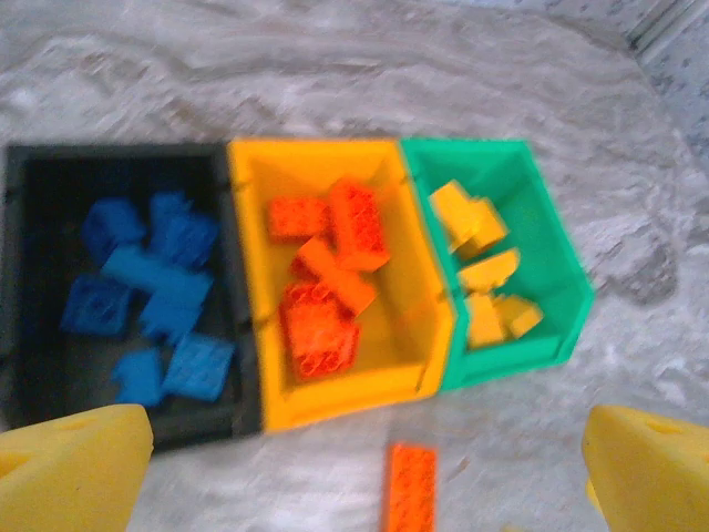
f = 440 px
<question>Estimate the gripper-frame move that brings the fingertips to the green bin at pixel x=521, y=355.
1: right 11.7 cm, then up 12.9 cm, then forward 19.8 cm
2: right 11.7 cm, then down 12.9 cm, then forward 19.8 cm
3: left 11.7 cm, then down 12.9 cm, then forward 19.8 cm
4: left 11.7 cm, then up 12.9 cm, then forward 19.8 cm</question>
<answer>2</answer>
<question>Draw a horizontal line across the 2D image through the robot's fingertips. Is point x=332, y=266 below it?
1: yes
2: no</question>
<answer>2</answer>
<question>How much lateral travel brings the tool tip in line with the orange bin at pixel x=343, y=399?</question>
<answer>Left 1.3 cm</answer>
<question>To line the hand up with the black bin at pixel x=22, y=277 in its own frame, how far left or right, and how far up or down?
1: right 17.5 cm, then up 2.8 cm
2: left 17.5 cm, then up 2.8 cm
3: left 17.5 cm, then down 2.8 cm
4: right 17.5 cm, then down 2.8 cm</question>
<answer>3</answer>
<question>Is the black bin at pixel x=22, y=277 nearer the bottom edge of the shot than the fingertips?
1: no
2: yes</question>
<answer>1</answer>
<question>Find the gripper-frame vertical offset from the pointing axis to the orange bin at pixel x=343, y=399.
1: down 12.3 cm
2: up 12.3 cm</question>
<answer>1</answer>
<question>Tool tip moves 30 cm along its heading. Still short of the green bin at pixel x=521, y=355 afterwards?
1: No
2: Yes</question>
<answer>1</answer>
